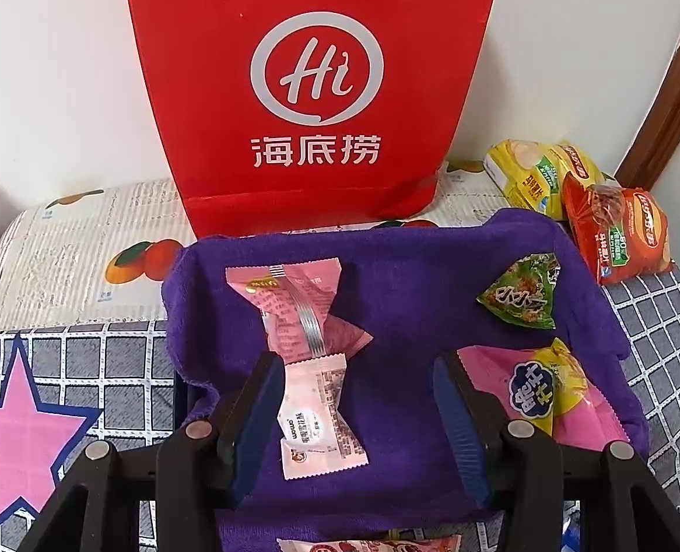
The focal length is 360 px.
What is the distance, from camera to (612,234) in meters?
0.288

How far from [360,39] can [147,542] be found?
35.1cm

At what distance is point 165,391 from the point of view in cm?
22.8

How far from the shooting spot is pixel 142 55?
0.536ft

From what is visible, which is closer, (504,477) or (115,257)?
(504,477)

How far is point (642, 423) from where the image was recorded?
18.5cm

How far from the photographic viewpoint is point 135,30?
0.149 meters

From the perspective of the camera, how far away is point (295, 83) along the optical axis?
20.4 centimetres

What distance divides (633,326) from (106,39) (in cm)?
59.4

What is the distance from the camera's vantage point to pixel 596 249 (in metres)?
0.284

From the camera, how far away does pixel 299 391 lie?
0.683ft

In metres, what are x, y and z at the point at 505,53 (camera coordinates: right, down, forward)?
(0.184, -0.252, 0.314)

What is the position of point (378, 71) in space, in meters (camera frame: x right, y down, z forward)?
(0.023, -0.132, 0.204)

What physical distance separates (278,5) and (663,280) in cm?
50.8

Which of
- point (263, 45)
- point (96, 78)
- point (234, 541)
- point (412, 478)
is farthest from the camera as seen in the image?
point (96, 78)

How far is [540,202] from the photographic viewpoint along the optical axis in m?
0.326

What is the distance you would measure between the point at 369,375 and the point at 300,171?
0.162 m

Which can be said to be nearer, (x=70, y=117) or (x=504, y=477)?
(x=504, y=477)

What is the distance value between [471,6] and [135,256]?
34.3 centimetres

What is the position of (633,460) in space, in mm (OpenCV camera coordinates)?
(68, 45, 55)

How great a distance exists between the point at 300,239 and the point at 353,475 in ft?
0.571

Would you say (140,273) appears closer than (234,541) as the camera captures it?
No

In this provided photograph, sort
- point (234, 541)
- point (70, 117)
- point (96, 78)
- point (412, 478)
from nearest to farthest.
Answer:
point (234, 541)
point (412, 478)
point (96, 78)
point (70, 117)
